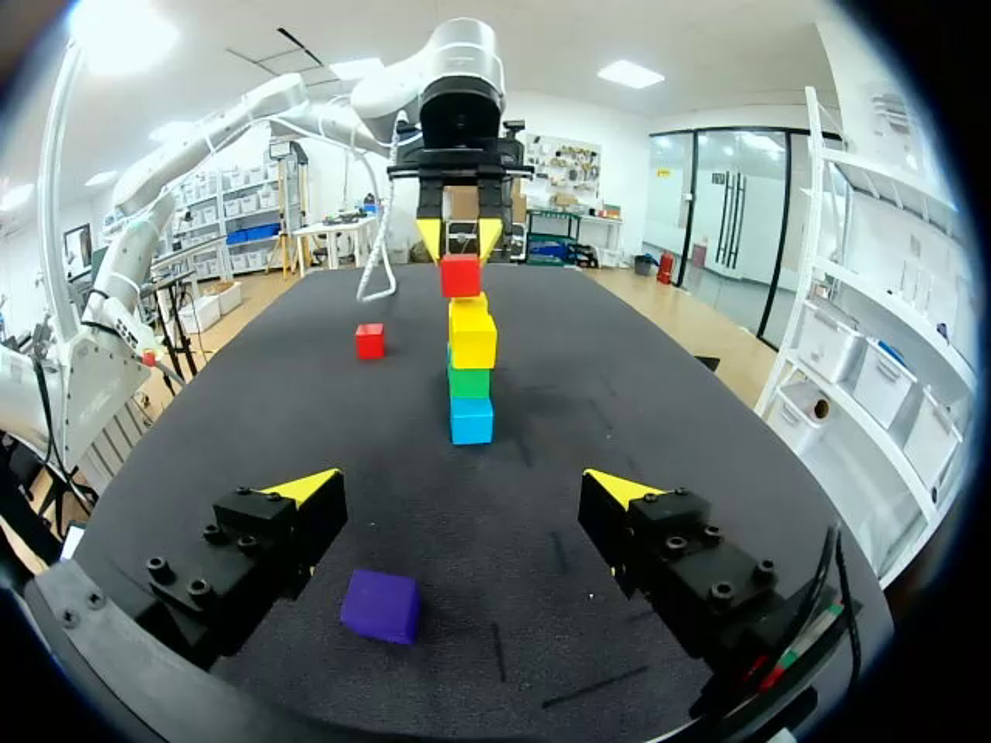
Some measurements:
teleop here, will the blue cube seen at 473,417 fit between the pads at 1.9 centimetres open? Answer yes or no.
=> No.
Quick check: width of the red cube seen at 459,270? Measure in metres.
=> 0.030 metres.
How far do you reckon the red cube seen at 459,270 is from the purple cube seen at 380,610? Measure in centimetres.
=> 23.0 centimetres.
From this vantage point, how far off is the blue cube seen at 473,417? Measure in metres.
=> 0.237 metres.
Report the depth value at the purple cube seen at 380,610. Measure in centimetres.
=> 10.6 centimetres.
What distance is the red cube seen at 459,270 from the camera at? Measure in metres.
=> 0.249 metres.
